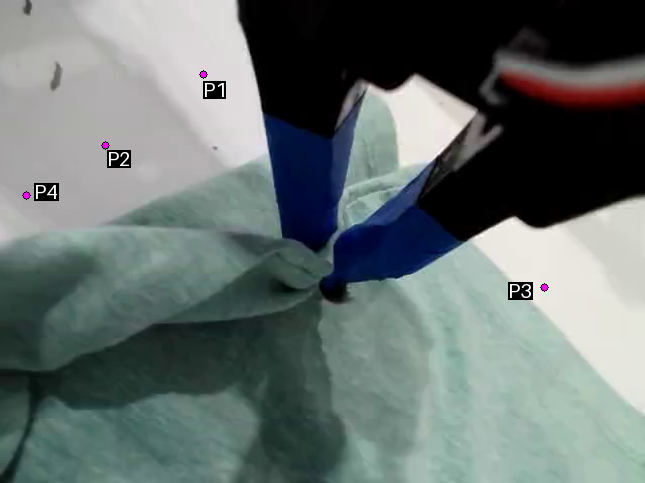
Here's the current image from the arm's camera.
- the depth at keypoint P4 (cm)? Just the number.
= 14.7
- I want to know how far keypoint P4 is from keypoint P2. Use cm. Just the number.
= 3.1
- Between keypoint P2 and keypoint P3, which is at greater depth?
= keypoint P3
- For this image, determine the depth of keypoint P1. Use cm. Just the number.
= 20.5
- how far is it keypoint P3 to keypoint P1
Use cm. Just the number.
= 17.5
